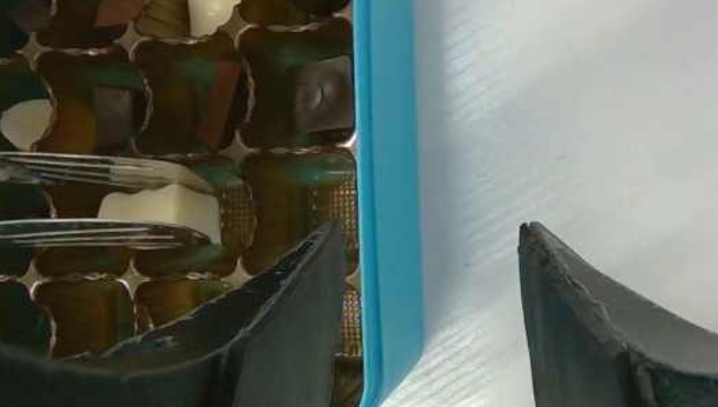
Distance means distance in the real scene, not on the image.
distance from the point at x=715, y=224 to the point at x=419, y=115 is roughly 117 mm
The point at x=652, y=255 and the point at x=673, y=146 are 40 mm apart.
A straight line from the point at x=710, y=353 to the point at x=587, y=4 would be 180 mm long.
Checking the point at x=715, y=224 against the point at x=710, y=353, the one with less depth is the point at x=710, y=353.
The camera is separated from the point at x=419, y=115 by 235 mm.
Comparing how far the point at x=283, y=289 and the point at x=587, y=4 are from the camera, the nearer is the point at x=283, y=289.
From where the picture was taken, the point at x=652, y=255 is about 206 mm away.
